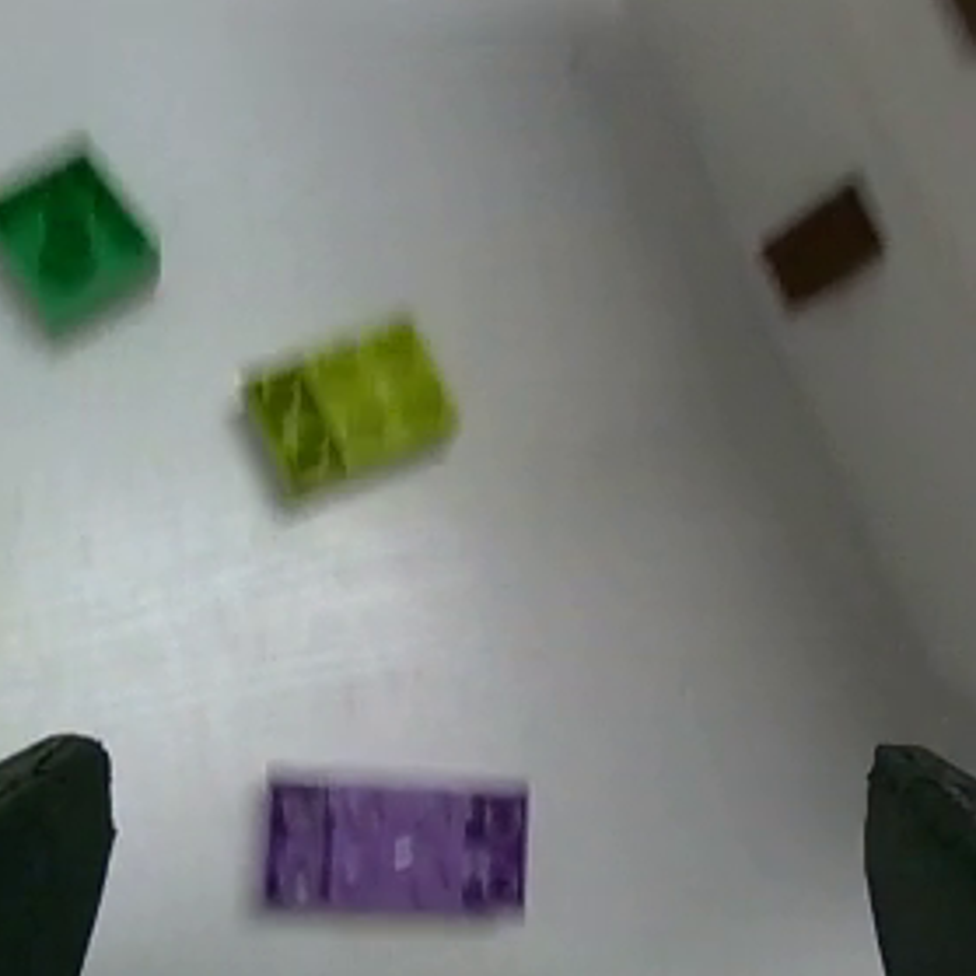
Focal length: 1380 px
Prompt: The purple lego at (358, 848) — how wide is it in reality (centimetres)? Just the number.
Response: 3

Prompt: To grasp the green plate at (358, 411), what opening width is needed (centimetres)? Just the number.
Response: 3

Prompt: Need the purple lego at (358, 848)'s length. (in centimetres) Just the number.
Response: 6

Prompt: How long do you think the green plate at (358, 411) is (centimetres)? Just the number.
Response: 5

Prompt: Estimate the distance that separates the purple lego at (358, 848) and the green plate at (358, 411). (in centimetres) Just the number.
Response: 11

